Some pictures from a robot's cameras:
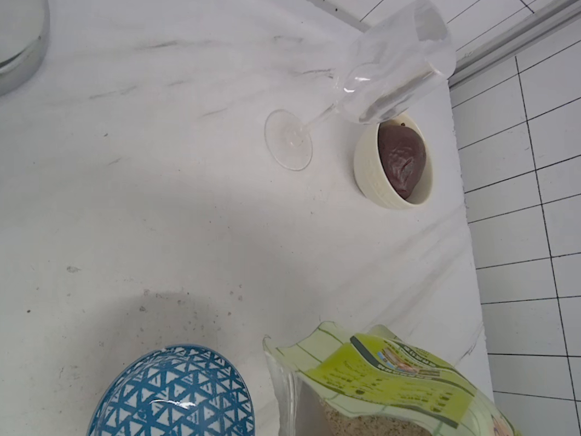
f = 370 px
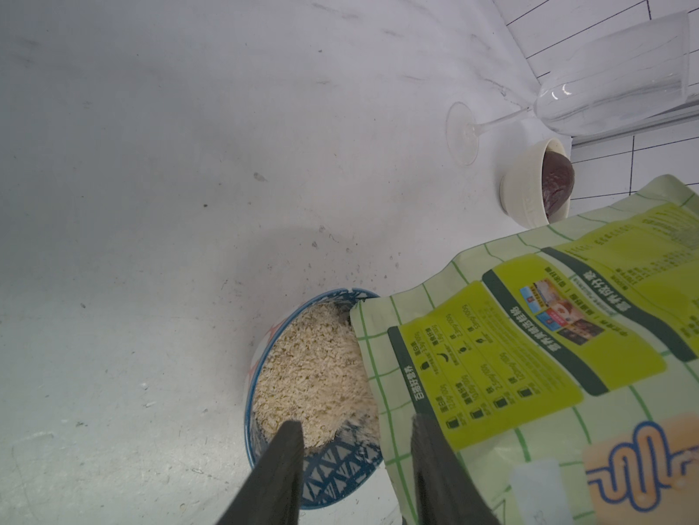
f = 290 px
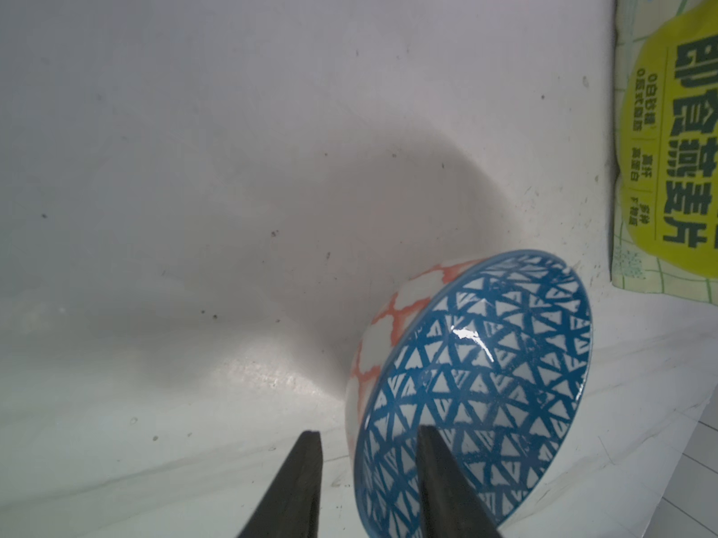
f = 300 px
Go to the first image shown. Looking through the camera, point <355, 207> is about 49 centimetres away.
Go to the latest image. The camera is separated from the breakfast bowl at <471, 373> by 16 centimetres.
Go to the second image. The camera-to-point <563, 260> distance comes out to 17 centimetres.
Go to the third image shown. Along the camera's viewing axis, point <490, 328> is 16 centimetres out.
